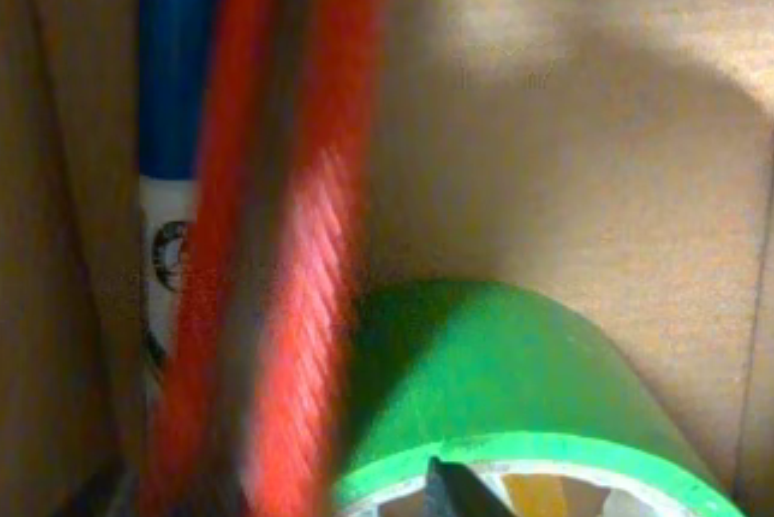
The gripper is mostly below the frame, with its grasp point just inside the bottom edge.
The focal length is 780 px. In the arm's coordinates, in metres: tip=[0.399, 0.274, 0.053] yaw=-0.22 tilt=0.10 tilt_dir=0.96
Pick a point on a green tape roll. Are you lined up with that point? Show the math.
Green tape roll: pixel (493, 385)
Going straight down, the gripper lands at: (284, 497)
Gap right in the picture ≈ 0.031 m
Gap up in the picture ≈ 0.002 m
Picture right, in the arm's axes = (cos(yaw), sin(yaw)) = (cos(-0.22), sin(-0.22)) = (0.976, -0.218)
Picture up, in the arm's axes = (-sin(yaw), cos(yaw)) = (0.218, 0.976)
Move = gap right * picture right + gap up * picture up = 0.031 * (0.976, -0.218) + 0.002 * (0.218, 0.976) = (0.031, -0.005) m
Target = tip + move = (0.399, 0.274) + (0.031, -0.005) = (0.430, 0.269) m
Length of the move = sqrt(0.031^2 + (-0.005)^2) = 0.031 m
Lined up (within 0.02 m)? 0.031 >= 0.02, so no
